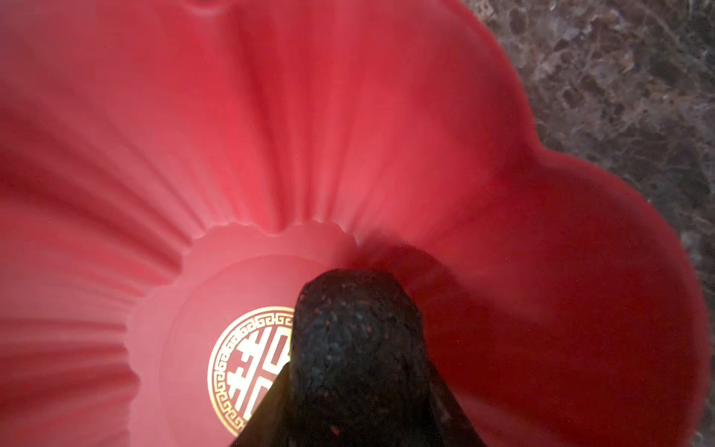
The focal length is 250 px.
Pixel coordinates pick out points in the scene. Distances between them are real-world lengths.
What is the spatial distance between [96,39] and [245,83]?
0.036 metres

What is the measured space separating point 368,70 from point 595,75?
112 millimetres

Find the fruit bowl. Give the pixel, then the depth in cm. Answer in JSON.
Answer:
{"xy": [348, 116], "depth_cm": 8.3}

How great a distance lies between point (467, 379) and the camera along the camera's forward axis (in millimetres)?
90

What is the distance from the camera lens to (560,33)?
4.35 inches

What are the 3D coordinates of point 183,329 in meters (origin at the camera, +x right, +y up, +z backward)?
(-0.074, -0.041, -0.109)

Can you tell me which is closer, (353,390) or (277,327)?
(353,390)

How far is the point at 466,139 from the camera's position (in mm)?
71

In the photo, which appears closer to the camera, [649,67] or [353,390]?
[353,390]

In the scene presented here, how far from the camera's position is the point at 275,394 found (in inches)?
2.59

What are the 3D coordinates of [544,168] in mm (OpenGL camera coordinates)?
(49, 15, -65)

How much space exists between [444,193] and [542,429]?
72 mm

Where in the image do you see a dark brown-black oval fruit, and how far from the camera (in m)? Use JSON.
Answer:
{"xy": [356, 340], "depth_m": 0.063}

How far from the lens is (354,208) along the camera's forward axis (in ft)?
0.338

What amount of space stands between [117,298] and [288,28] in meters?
0.116

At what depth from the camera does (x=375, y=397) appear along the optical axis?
63 mm

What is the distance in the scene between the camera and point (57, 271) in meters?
0.090

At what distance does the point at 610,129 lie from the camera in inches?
4.41
